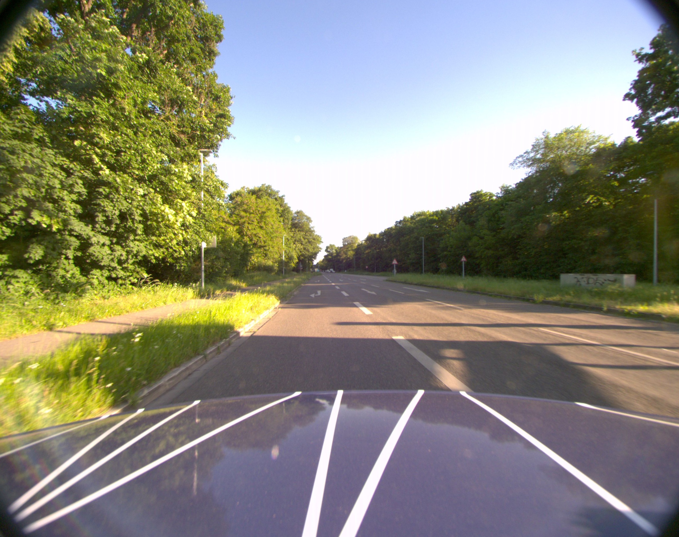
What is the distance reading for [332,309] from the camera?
33.3 ft

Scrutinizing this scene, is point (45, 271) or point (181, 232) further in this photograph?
point (181, 232)

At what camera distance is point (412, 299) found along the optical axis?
41.3 ft

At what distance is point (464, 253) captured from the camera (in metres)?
37.9

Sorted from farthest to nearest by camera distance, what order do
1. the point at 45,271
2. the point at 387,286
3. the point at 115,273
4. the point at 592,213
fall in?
the point at 592,213 → the point at 387,286 → the point at 115,273 → the point at 45,271

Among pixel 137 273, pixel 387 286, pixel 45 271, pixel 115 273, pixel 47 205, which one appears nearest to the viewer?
pixel 47 205

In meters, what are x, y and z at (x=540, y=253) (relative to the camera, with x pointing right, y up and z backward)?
(24.02, 2.18, -28.75)

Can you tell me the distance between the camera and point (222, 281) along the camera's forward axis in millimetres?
18970

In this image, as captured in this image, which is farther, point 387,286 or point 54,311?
point 387,286

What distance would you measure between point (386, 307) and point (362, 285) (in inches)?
521

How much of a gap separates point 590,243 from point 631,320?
2159 cm

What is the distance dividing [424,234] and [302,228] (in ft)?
114

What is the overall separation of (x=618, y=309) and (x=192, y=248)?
16918 mm

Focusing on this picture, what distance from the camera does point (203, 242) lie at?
13379 millimetres

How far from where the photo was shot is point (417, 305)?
34.6ft

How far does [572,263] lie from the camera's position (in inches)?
931

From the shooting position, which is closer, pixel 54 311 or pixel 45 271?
pixel 54 311

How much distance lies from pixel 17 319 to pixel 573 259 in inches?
1402

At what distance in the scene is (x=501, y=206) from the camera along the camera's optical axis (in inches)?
1474

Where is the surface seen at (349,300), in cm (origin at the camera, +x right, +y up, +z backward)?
(49, -158, -1293)

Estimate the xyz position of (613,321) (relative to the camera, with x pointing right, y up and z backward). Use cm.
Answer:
(780, -142, -682)

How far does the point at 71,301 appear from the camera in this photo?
6949 millimetres

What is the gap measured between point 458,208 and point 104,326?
61485mm
